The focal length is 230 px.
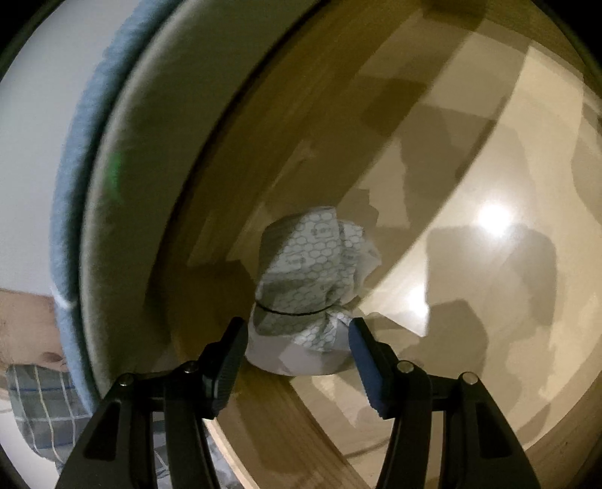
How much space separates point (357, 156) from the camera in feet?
0.419

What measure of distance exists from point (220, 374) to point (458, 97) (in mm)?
181

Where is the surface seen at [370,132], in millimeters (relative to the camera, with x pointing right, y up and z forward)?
(45, 78, 121)

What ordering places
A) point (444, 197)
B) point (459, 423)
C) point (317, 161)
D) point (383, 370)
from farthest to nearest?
point (317, 161), point (444, 197), point (383, 370), point (459, 423)

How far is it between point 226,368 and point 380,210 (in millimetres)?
108

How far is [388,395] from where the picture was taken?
0.064 meters

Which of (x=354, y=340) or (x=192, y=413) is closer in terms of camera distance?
(x=192, y=413)

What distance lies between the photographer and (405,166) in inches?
4.27

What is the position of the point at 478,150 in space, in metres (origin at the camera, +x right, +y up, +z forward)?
(0.092, 0.056, 0.081)

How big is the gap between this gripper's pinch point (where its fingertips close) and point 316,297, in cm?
2.9

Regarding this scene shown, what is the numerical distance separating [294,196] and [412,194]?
0.082 m

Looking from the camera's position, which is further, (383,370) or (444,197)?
(444,197)

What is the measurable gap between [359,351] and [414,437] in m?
0.052

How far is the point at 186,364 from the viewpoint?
0.074 meters

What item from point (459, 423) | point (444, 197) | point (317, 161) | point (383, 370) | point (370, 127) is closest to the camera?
point (459, 423)

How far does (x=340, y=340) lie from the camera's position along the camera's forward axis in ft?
0.378

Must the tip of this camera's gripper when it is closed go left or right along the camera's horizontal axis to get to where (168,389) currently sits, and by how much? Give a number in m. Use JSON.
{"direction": "left", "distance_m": 0.042}

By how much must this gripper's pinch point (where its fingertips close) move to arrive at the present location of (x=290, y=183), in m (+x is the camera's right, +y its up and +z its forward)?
(-0.005, 0.089, 0.030)

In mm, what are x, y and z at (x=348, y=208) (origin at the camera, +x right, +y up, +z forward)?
(30, 30, 132)

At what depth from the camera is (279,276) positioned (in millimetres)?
106

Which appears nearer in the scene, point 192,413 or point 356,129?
point 192,413

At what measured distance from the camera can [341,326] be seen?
4.51 inches

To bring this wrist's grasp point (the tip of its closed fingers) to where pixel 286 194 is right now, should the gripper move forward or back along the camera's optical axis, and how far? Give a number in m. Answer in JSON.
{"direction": "forward", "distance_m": 0.032}

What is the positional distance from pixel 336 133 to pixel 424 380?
0.147m

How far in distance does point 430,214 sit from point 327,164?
0.074 metres

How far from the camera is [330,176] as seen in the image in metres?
0.140

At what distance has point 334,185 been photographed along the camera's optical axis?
0.453 ft
